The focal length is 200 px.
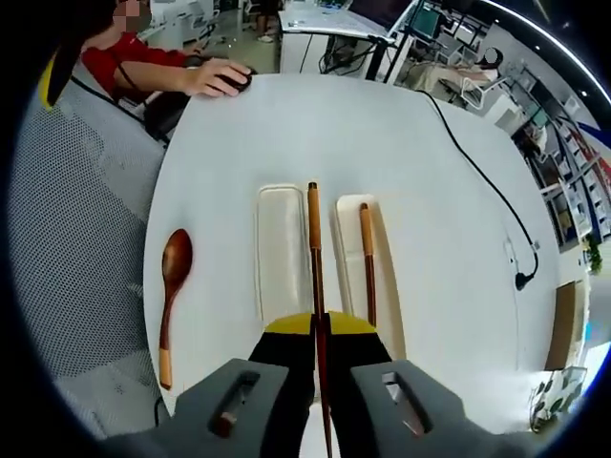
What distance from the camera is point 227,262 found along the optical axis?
0.191m

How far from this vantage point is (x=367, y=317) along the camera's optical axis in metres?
0.185

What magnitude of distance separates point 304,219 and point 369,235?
2.91 inches

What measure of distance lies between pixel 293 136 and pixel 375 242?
186mm

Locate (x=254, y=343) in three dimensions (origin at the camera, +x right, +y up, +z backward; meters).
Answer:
(-0.059, -0.116, -0.163)

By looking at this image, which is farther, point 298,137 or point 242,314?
point 298,137

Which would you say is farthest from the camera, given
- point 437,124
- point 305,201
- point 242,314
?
point 437,124

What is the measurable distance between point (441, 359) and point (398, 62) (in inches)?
87.34

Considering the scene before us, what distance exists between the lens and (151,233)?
0.186 meters

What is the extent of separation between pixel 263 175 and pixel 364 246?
14.7 cm

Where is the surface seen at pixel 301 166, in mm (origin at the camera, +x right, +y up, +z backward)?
(-19, 72, -253)

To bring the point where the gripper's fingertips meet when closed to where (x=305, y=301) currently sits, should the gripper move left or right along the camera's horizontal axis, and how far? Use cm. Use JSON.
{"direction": "left", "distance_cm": 2.2}

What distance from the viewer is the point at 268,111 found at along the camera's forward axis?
0.960 ft

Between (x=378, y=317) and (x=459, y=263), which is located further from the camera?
(x=459, y=263)

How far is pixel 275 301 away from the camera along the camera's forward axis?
0.183 metres

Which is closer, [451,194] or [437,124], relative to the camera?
[451,194]

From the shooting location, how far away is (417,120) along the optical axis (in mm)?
355

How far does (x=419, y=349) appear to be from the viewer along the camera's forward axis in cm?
17.8

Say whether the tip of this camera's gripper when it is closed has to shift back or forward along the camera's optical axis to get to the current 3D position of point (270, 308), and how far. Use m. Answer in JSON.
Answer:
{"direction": "forward", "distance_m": 0.052}

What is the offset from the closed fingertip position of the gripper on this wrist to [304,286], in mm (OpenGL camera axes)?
(-23, -8, -66)

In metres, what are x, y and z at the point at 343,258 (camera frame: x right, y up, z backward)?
(0.028, -0.037, -0.208)

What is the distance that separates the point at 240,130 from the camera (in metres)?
0.267

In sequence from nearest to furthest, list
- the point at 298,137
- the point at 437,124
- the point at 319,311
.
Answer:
the point at 319,311 → the point at 298,137 → the point at 437,124

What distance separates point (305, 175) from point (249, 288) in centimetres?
14.9

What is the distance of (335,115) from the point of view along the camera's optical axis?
308 mm

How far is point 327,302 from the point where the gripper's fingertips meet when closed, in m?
0.067

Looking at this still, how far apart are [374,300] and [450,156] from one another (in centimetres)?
32.6
